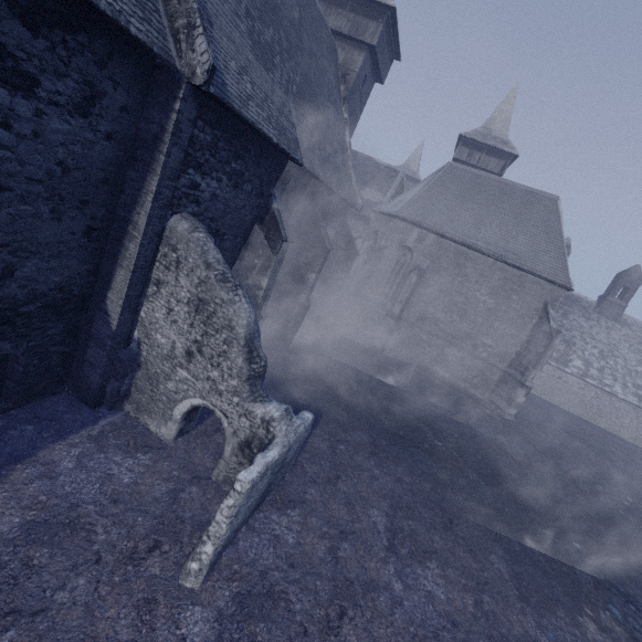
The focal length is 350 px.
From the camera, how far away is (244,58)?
7851 millimetres

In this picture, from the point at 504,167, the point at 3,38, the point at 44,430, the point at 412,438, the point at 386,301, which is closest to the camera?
the point at 3,38

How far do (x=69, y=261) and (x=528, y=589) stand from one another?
12249mm

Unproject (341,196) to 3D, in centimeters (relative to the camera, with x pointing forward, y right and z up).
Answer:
(1477, 87, 519)

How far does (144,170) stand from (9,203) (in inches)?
85.3

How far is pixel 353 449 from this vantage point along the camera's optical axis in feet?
35.1

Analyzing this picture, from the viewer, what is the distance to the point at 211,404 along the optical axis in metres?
7.28

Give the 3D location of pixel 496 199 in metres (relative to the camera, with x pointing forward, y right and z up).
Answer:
(21.09, 10.43, 7.20)

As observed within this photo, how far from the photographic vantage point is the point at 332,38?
16228 millimetres

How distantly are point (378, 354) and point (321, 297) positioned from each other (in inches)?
195

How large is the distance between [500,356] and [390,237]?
9.32 metres

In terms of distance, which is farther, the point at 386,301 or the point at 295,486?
the point at 386,301

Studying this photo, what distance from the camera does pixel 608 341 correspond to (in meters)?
30.2

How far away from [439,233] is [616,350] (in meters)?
21.7

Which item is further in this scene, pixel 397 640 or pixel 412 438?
pixel 412 438

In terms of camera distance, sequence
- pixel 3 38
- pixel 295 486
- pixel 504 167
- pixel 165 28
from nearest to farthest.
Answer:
1. pixel 3 38
2. pixel 165 28
3. pixel 295 486
4. pixel 504 167

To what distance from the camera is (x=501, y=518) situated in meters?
10.6

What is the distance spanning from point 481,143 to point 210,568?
2976cm

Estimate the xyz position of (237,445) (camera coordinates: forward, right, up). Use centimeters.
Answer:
(713, -170, -253)

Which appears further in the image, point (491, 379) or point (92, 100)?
point (491, 379)

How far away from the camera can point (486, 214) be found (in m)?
20.7

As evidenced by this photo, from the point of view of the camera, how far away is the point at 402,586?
6992 millimetres

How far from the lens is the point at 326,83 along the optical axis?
14828 millimetres
